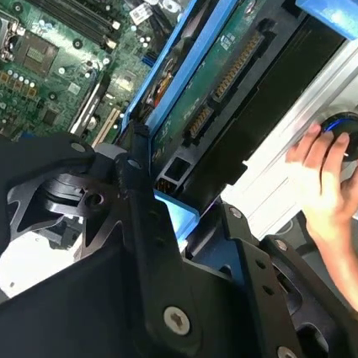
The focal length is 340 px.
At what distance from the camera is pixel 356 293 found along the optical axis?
63.0cm

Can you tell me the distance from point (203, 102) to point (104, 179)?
0.142 feet

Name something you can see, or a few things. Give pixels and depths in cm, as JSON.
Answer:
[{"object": "round black knob", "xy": [355, 145], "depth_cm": 43.9}]

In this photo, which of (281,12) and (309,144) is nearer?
(281,12)

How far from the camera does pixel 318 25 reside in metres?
0.100

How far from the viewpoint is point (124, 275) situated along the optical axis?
7.5 cm

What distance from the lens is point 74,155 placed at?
0.334 feet

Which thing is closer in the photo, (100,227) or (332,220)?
(100,227)

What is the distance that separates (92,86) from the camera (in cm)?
39.4

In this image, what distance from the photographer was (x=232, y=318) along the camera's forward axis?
81 mm

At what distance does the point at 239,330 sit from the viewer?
79mm

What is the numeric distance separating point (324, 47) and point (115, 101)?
348 mm

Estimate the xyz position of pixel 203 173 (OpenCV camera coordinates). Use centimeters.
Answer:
(0.9, -0.2, 12.4)

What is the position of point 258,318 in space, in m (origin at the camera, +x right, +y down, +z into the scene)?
(0.018, 0.031, 0.077)

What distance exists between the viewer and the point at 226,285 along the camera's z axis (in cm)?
9.1

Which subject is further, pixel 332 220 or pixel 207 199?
pixel 332 220

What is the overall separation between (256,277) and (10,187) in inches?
2.63

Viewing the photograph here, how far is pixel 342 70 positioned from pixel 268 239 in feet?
1.289
